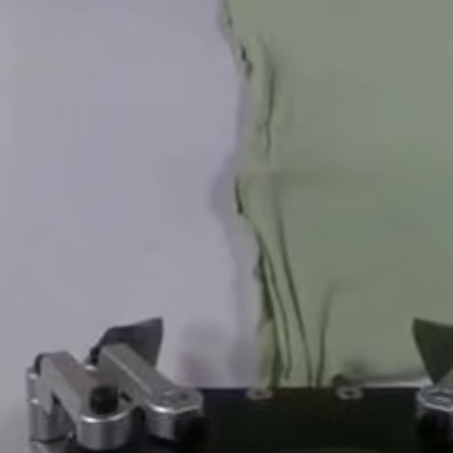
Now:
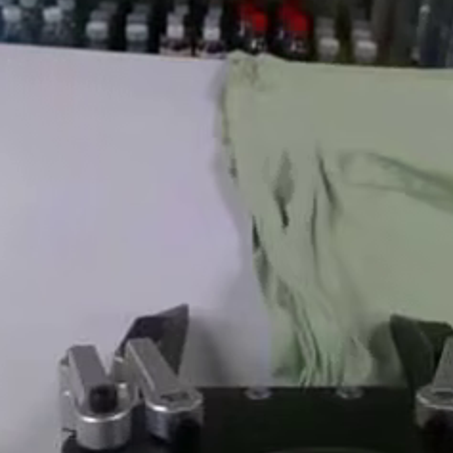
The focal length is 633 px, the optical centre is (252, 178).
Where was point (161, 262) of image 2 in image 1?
[182, 66]
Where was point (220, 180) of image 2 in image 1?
[220, 28]
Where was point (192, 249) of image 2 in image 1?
[201, 61]
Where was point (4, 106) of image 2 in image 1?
out of view
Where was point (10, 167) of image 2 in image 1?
[81, 16]
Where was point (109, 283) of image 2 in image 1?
[152, 75]
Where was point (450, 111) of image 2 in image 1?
out of view
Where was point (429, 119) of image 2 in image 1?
out of view
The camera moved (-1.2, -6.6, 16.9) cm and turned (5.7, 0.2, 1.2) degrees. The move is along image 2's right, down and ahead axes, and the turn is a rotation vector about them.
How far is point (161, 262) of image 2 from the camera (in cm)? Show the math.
In image 1: (182, 66)
Lens distortion: small
Corrected for the turn = (182, 66) rotated by (-5.7, -0.2, -1.2) degrees = (179, 131)
Disparity in y = 131 - 262 = -131 px
Pixels from centre = 131 - 178 = -47 px
Depth = (focal length * move down - pixels from centre * move ahead) / disparity = (633 * (-6.6) - (-47) * 16.9) / (-131) = (-4177.8 - (-794.3)) / (-131) = -3383.5 / (-131) = 25.8 cm
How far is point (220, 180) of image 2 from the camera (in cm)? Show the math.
In image 1: (220, 28)
Lens distortion: small
Corrected for the turn = (220, 28) rotated by (-5.7, -0.2, -1.2) degrees = (216, 94)
Disparity in y = 94 - 180 = -86 px
Pixels from centre = 94 - 178 = -84 px
Depth = (focal length * move down - pixels from centre * move ahead) / disparity = (633 * (-6.6) - (-84) * 16.9) / (-86) = (-4177.8 - (-1419.6)) / (-86) = -2758.2 / (-86) = 32.1 cm
